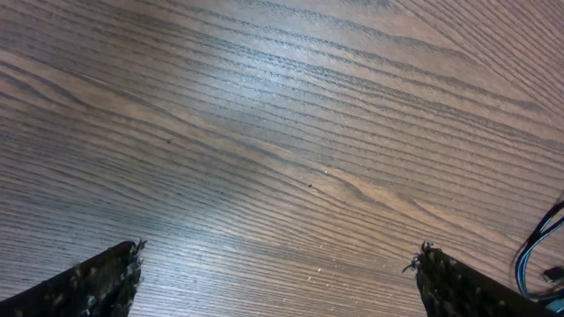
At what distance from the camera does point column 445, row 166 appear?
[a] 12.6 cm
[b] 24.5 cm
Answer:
b
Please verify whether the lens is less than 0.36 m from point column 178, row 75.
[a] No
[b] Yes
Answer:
b
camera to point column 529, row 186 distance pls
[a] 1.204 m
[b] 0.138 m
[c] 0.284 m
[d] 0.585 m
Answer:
c
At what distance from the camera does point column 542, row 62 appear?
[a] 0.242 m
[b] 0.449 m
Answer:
a
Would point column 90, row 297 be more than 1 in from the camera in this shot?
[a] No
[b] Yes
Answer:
b
